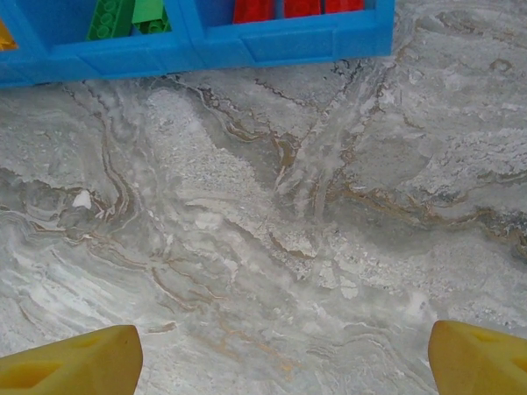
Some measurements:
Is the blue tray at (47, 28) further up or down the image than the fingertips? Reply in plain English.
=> In the image, the blue tray at (47, 28) appears further up.
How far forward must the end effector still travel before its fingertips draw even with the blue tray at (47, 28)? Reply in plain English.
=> Depth-wise, along the approach, the blue tray lies in front of the fingers by 27.9 centimeters.
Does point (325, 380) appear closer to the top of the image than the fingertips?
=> No.
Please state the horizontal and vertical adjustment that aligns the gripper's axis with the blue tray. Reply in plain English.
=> The horizontal and vertical correction to target the blue tray is 21.1 centimeters to the left and 9.0 centimeters up.
